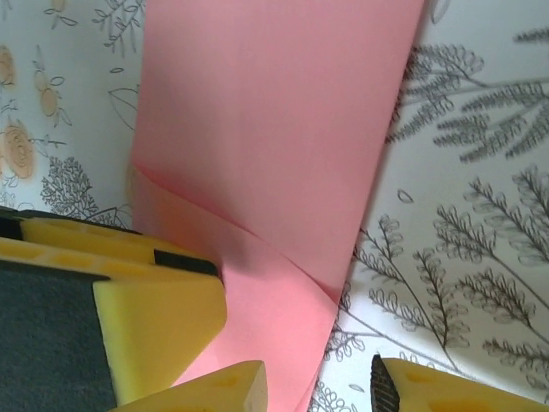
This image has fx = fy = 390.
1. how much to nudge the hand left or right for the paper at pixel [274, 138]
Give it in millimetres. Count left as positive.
13
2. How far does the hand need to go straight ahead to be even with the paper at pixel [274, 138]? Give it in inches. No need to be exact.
2
